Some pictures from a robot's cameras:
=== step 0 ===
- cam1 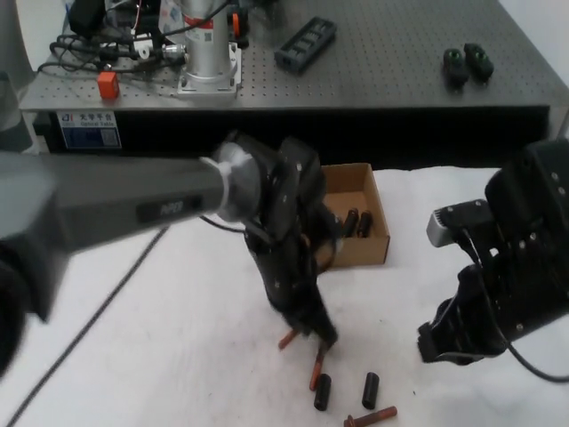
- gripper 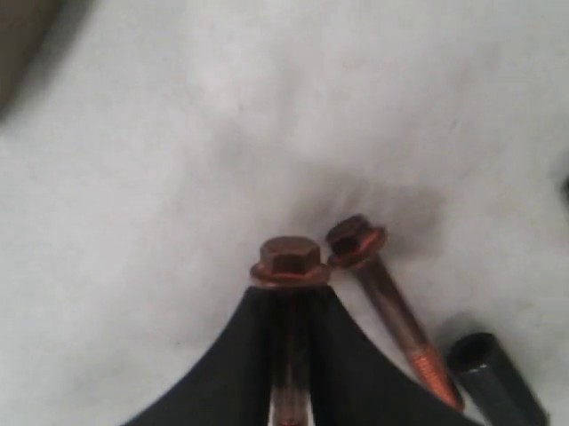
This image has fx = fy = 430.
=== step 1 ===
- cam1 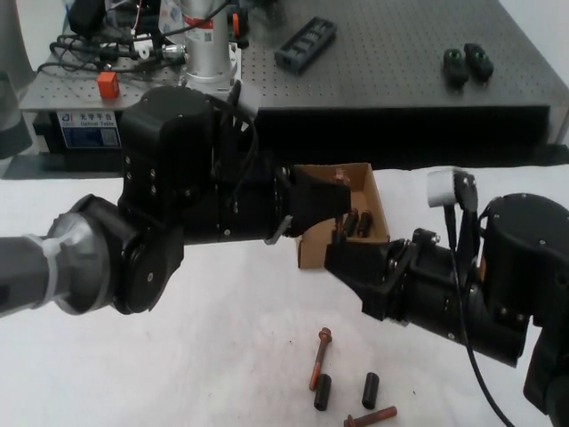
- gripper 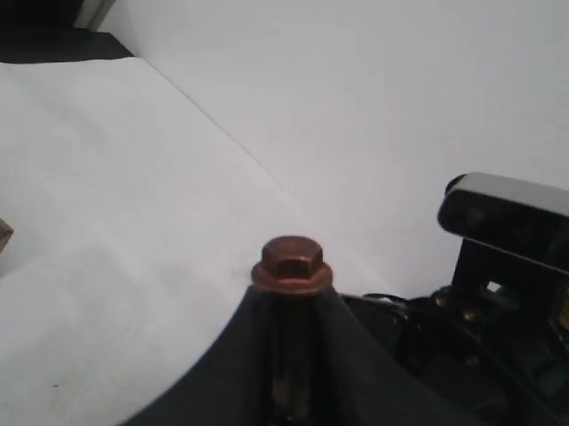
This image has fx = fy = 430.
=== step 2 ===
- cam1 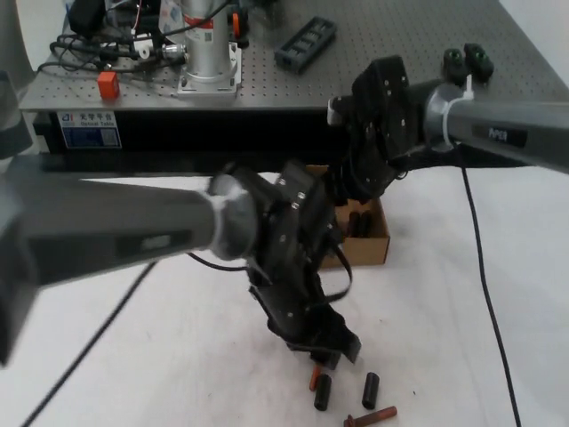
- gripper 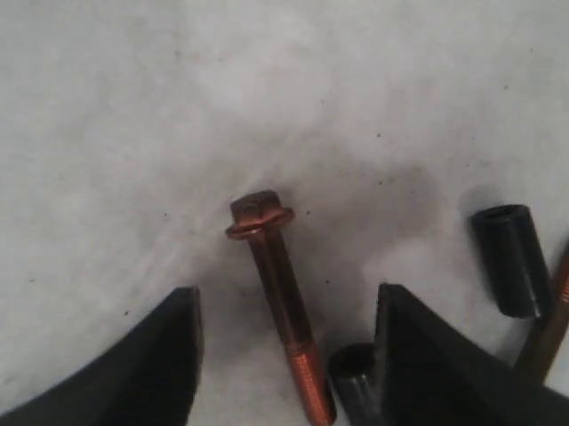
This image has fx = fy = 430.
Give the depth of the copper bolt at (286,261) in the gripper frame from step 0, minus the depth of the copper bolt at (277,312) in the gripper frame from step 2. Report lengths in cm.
-3.1 cm
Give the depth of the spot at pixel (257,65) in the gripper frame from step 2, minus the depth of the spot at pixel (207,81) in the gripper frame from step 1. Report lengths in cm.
-51.2 cm
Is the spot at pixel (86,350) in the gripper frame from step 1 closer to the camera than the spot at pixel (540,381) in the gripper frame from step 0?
no
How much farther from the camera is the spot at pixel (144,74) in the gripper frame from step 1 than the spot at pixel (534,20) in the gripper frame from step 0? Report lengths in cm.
55.2 cm
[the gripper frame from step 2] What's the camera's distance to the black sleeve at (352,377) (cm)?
14.0 cm
